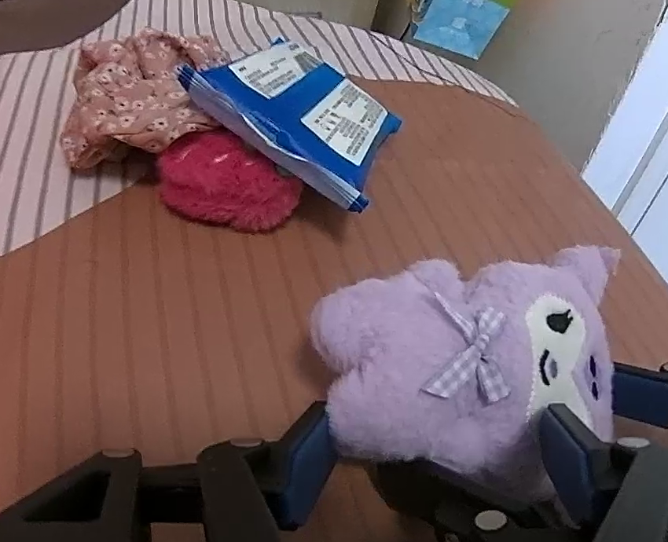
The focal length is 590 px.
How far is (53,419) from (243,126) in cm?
12.4

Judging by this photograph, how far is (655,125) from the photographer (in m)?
0.618

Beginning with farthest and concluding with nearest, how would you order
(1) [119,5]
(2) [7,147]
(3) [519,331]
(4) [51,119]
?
(1) [119,5] → (4) [51,119] → (2) [7,147] → (3) [519,331]

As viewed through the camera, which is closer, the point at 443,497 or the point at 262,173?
the point at 443,497

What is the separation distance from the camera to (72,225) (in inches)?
8.81

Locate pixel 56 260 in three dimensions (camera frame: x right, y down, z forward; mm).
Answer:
(-108, -4, 209)

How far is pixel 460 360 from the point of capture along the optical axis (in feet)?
0.499

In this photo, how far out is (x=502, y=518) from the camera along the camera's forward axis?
12.0cm

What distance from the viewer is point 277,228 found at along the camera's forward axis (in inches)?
9.68

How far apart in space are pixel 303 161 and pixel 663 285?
8.08 inches

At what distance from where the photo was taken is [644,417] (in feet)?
0.575

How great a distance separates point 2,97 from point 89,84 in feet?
0.307

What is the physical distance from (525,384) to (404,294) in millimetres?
42

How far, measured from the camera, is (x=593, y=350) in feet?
0.571

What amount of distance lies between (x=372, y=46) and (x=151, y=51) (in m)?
0.198

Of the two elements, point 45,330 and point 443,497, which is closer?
point 443,497

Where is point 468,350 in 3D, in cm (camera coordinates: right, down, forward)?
(3.6, 2.2, 15.4)

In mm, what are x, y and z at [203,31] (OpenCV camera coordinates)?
(-102, -175, 403)

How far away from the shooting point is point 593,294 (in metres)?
0.194

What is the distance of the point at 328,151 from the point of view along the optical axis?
224mm

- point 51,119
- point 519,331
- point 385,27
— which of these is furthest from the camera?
point 385,27

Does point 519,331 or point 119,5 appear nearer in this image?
point 519,331

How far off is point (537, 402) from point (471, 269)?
0.104m
